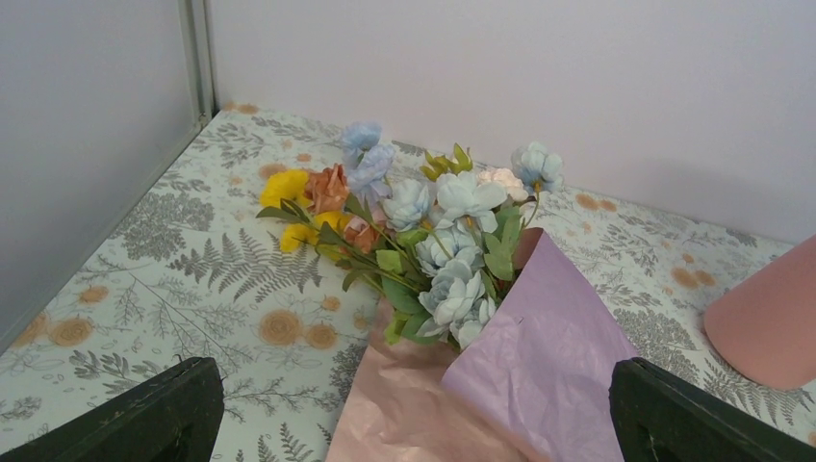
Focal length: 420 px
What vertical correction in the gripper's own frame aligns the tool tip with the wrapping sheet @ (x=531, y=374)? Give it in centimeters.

19.3 centimeters down.

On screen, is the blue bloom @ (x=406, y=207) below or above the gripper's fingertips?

Above.

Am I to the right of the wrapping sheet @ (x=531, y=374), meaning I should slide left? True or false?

False.

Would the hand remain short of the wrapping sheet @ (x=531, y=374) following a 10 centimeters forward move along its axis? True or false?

True.

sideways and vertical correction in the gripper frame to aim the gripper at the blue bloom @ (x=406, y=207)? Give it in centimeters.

0.9 centimeters to the left; 7.3 centimeters down.

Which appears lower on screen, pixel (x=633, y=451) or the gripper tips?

Pixel (x=633, y=451).

